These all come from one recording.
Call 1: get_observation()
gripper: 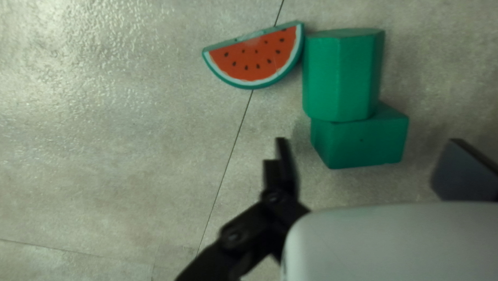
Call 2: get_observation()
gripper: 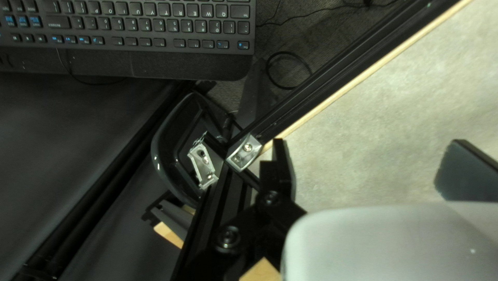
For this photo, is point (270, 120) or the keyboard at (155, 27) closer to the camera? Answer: Point (270, 120).
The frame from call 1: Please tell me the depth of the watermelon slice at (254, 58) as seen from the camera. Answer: Roughly 13.8 centimeters.
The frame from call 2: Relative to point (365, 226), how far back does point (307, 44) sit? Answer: Looks like 98.1 centimeters.
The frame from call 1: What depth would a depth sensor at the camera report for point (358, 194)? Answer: Somewhere near 20.3 centimeters.
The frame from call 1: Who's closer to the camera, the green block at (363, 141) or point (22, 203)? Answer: The green block at (363, 141).
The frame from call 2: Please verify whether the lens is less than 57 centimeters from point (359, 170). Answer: yes
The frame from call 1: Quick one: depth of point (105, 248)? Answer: Approximately 20.7 centimeters.
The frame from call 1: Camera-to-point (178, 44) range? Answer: Its depth is about 15.1 centimeters.
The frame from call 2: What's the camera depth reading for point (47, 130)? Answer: That's 59.8 centimeters.
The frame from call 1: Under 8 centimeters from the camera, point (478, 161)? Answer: no
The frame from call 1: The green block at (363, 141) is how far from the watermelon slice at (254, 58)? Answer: That's roughly 7.0 centimeters.
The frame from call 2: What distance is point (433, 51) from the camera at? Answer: 21.5 centimeters.
